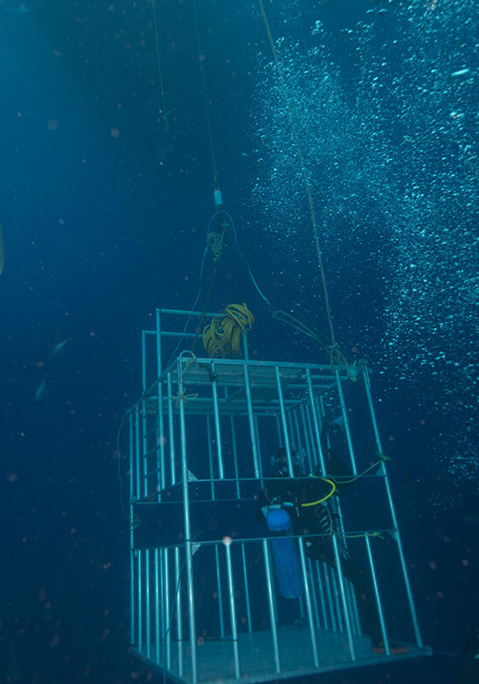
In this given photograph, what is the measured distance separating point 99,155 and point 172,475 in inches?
272

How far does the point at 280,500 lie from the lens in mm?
5053

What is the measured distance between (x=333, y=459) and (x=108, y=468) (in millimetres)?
3573

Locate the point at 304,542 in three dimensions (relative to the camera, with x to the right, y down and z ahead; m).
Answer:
(0.79, 2.45, 5.19)

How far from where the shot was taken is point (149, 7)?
367 inches

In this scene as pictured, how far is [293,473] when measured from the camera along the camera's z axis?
4.59 metres

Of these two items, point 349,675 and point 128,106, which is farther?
point 128,106

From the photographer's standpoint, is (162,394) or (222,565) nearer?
(162,394)

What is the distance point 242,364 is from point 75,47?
322 inches

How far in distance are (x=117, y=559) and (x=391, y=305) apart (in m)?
5.97

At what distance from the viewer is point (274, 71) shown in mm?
9845

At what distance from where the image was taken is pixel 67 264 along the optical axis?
7.56 m

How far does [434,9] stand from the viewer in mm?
8304

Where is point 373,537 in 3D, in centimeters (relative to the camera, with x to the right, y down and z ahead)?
(218, 319, 692)

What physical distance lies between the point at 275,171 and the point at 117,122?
351 cm

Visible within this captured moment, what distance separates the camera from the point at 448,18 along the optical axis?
8028 mm

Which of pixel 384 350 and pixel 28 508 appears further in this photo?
pixel 384 350

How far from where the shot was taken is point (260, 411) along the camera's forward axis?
24.6 ft

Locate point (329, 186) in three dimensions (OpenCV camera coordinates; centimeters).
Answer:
(192, -332, 917)

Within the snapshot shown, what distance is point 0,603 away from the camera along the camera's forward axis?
547 centimetres

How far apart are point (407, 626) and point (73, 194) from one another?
9.06 meters

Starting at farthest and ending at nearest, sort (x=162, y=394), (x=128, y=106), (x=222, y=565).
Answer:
(x=128, y=106)
(x=222, y=565)
(x=162, y=394)

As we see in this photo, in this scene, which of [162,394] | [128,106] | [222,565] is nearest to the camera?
[162,394]
